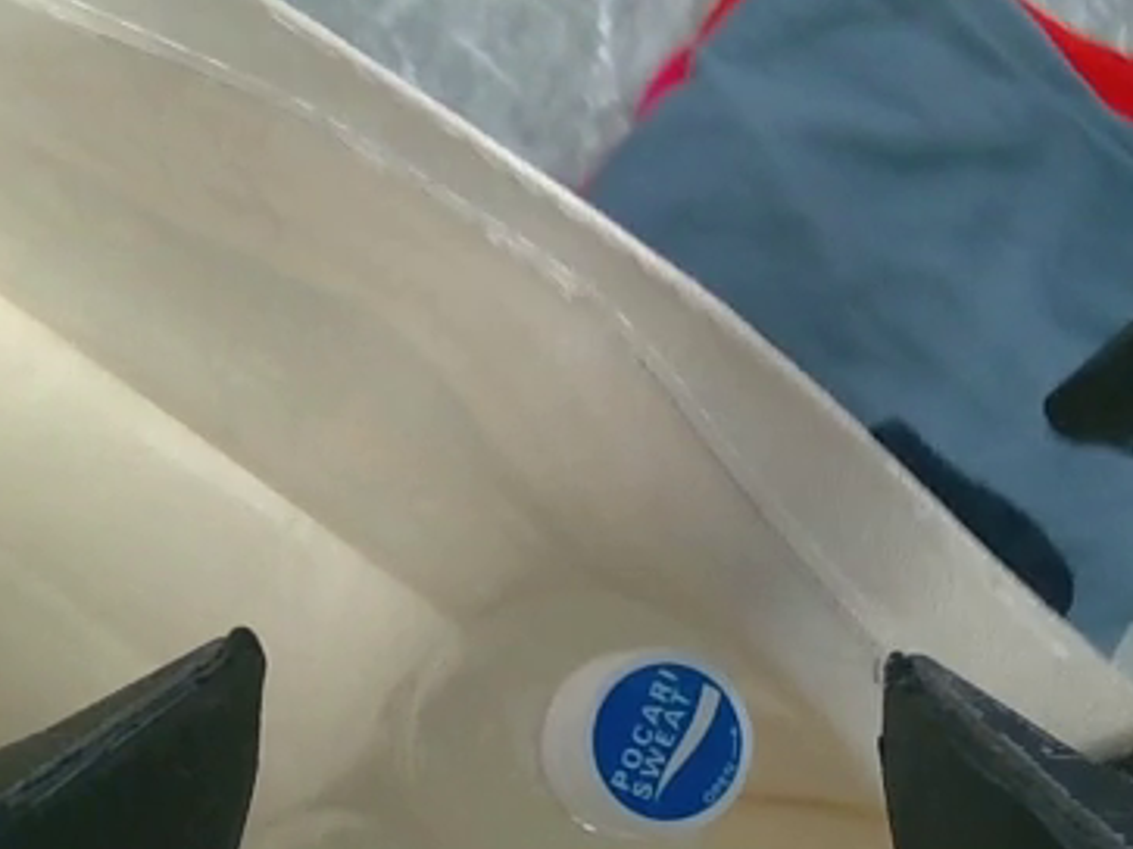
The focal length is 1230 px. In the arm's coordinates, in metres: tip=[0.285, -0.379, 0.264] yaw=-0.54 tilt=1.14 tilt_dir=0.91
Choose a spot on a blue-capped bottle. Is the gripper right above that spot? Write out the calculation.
Blue-capped bottle: at (569, 753)
Spot straight below the gripper: (465, 729)
Gap right in the image ≈ 0.010 m
Gap up in the image ≈ -0.007 m
Image right, in the arm's axes = (cos(yaw), sin(yaw)) = (cos(-0.54), sin(-0.54)) = (0.858, -0.514)
Image up, in the arm's axes = (-sin(yaw), cos(yaw)) = (0.514, 0.858)
Move = gap right × image right + gap up × image up = 0.010 × (0.858, -0.514) + (-0.007) × (0.514, 0.858) = (0.005, -0.011) m
Goal = tip + move = (0.285, -0.379) + (0.005, -0.011) = (0.290, -0.390) m
Distance to move = √(0.005² + (-0.011)²) = 0.012 m
Lined up (within 0.02 m)? 0.012 < 0.02, so yes
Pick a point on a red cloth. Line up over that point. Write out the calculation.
Red cloth: at (1125, 82)
Spot straight below the gripper: (465, 729)
Gap right in the image ≈ 0.254 m
Gap up in the image ≈ 0.257 m
Image right, in the arm's axes = (cos(yaw), sin(yaw)) = (cos(-0.54), sin(-0.54)) = (0.858, -0.514)
Image up, in the arm's axes = (-sin(yaw), cos(yaw)) = (0.514, 0.858)
Move = gap right × image right + gap up × image up = 0.254 × (0.858, -0.514) + 0.257 × (0.514, 0.858) = (0.350, 0.090) m
Goal = tip + move = (0.285, -0.379) + (0.350, 0.090) = (0.635, -0.289) m
Distance to move = √(0.350² + 0.090²) = 0.361 m
Already lined up (within 0.02 m)? 0.361 ≥ 0.02, so no
